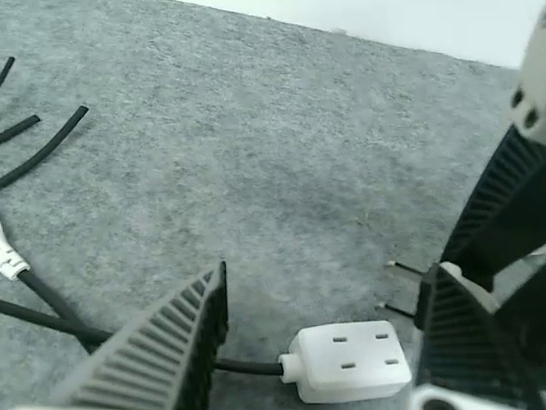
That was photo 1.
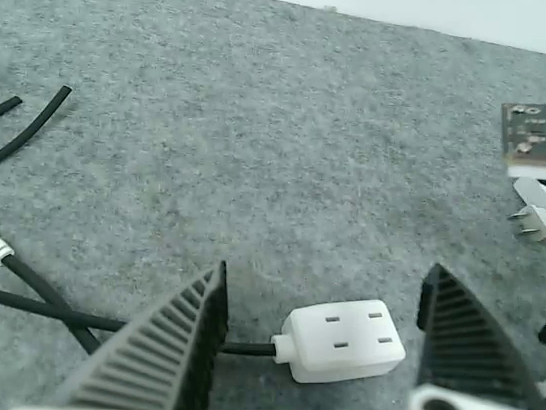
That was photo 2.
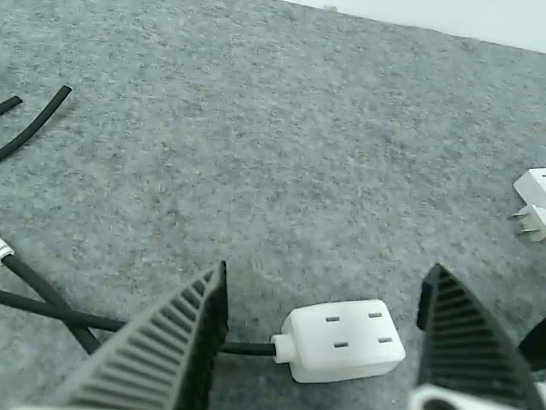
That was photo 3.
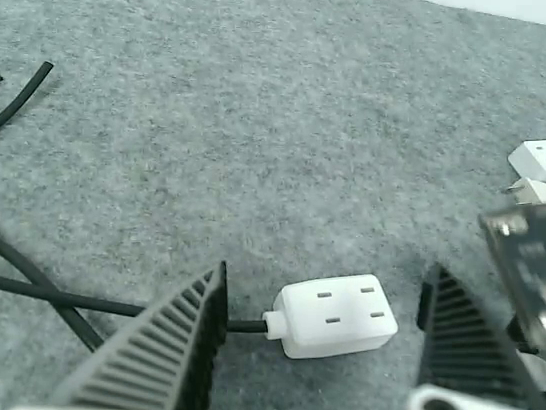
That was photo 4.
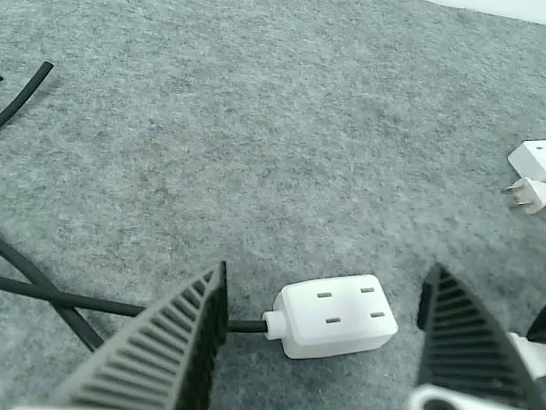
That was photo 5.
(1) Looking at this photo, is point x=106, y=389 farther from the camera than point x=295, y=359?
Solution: nope
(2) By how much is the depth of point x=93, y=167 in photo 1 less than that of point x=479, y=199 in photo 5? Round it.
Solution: 4 cm
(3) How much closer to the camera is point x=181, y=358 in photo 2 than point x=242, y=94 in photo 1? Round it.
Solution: 25 cm
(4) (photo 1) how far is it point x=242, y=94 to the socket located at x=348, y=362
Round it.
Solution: 22 cm
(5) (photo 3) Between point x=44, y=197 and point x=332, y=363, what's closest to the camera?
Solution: point x=332, y=363
